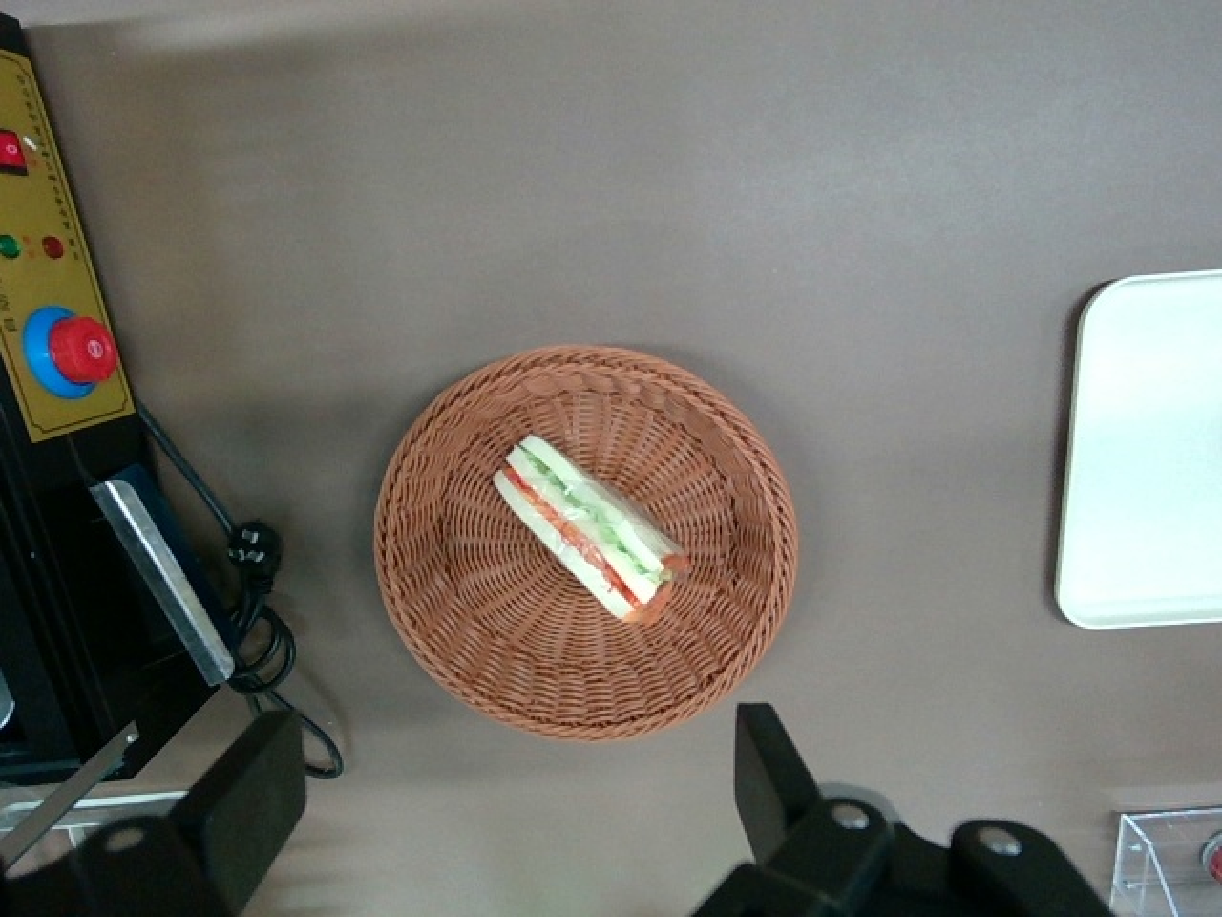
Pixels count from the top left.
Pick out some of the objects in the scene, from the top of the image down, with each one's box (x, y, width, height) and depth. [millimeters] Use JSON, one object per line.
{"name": "black yellow control box", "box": [0, 15, 212, 768], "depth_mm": 454}
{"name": "white plastic tray", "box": [1056, 271, 166, 358], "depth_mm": 558}
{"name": "brown wicker basket", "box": [374, 346, 424, 395], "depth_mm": 569}
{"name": "sandwich", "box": [495, 436, 194, 187], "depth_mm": 449}
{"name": "clear plastic box", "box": [1111, 808, 111, 109], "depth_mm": 635}

